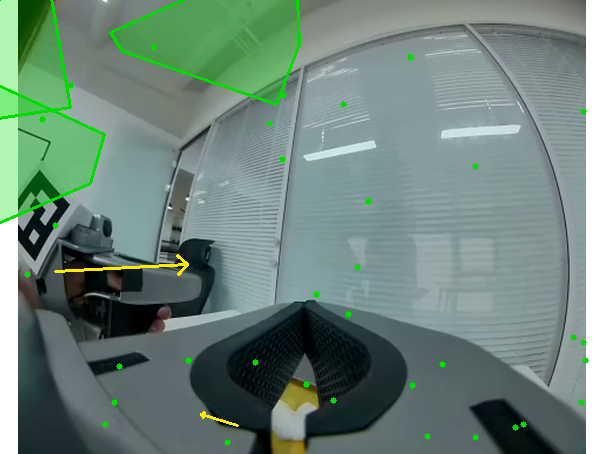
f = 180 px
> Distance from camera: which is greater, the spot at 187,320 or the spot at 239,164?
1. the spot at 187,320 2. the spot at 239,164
2
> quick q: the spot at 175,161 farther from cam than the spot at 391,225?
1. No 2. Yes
2
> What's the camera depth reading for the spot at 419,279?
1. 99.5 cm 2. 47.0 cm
2
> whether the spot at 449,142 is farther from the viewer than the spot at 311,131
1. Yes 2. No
2
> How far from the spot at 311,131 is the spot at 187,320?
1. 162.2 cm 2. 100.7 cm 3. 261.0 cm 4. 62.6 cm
2
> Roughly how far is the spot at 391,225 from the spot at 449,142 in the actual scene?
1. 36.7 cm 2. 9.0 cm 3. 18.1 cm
1
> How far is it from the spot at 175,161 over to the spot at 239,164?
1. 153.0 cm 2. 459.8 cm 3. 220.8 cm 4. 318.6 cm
1
